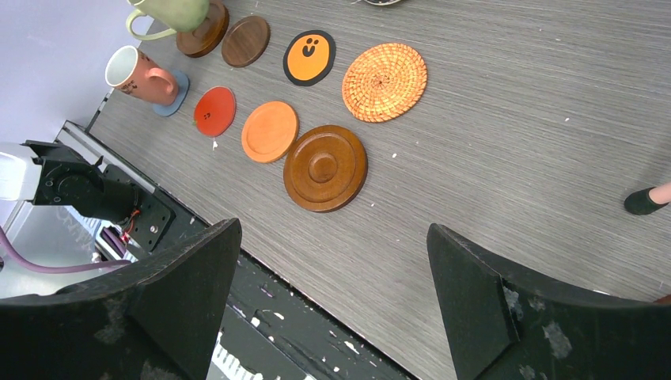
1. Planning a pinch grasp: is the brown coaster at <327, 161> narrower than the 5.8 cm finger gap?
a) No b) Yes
a
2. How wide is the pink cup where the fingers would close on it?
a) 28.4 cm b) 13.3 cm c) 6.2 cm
c
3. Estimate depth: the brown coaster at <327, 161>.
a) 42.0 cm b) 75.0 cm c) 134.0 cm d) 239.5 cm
a
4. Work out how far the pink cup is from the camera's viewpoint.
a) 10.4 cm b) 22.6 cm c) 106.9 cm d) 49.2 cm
d
